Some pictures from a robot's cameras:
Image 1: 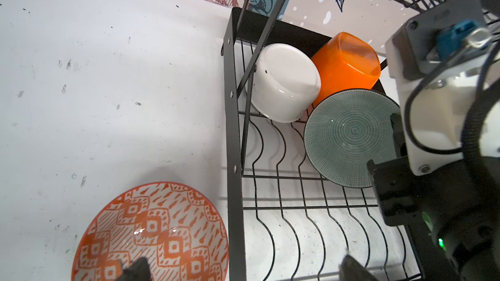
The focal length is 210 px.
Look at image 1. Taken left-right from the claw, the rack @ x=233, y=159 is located 1 cm to the left.
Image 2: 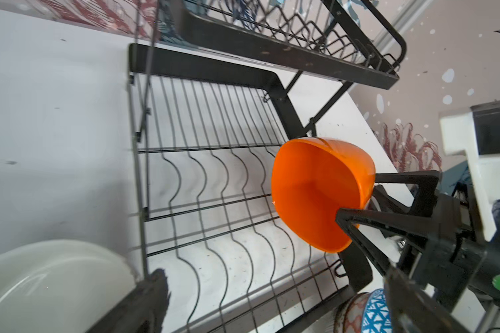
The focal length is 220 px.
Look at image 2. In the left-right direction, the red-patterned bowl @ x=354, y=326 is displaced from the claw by 9 cm to the right.
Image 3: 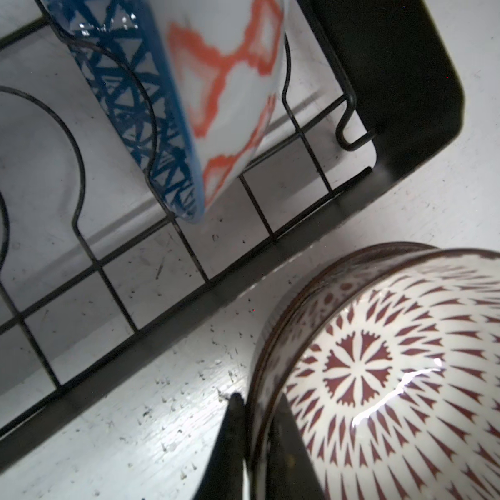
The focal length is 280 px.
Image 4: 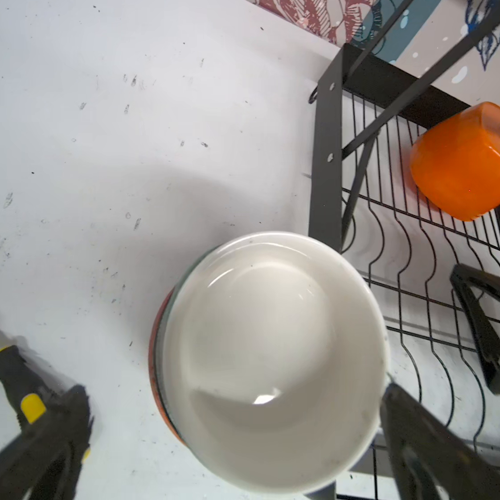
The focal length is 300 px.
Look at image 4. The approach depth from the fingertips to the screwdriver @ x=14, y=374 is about 7 cm.
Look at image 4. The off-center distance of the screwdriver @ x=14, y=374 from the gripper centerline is 14 cm to the left.
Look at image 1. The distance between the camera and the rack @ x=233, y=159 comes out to 24 cm.
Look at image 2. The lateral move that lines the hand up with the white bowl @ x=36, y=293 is 19 cm to the left.
